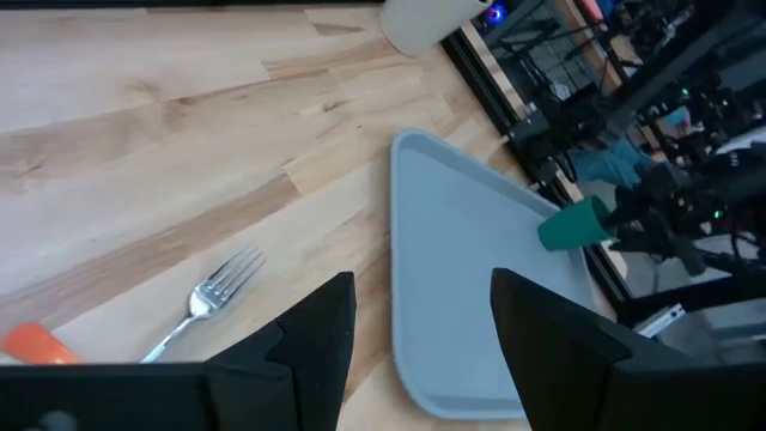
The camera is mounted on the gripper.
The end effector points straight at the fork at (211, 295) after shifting 149 millimeters to the left and 104 millimeters down.
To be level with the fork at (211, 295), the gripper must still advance 168 millimeters.
